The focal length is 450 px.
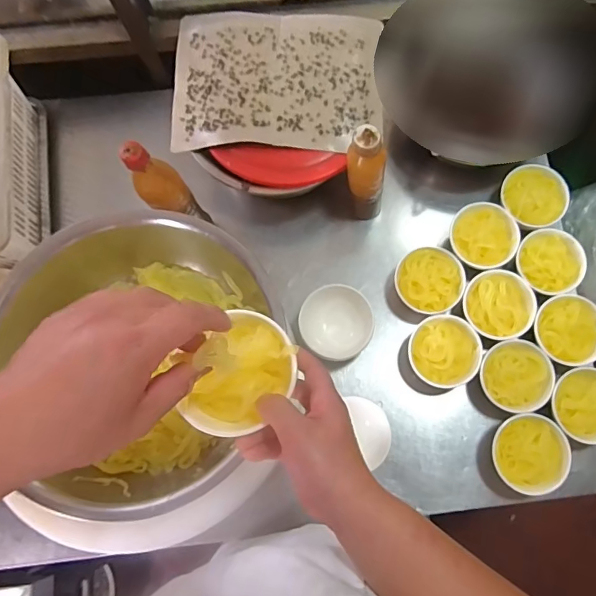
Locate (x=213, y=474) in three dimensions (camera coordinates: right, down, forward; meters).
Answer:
(-0.097, 0.213, 0.553)

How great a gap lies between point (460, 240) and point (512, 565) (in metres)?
1.250

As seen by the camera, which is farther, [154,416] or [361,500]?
[361,500]

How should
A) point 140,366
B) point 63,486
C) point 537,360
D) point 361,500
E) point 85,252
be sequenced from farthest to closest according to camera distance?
point 85,252, point 537,360, point 63,486, point 361,500, point 140,366

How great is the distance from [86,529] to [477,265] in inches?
27.80

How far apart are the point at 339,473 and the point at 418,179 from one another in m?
0.715

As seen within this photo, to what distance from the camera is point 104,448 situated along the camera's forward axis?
280mm

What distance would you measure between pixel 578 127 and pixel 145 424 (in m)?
1.114

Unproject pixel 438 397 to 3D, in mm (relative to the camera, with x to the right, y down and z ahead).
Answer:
(236, 166, 720)

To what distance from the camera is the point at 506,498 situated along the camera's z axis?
656 mm

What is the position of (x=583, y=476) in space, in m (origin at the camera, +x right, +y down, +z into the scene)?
(0.457, 0.286, 0.655)

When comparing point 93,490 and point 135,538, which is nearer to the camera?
point 93,490

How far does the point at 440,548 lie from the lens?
0.340 meters

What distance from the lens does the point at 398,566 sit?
1.090 ft

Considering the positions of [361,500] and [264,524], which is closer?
[361,500]

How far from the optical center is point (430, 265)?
729 mm

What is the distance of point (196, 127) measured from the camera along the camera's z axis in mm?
769

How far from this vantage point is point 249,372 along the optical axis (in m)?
0.440

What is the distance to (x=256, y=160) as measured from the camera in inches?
29.69

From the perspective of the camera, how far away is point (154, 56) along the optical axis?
88.2 cm

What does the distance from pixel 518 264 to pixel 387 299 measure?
225 mm

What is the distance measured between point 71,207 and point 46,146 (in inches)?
4.83

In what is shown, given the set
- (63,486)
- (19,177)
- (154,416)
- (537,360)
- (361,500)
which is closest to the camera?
(154,416)
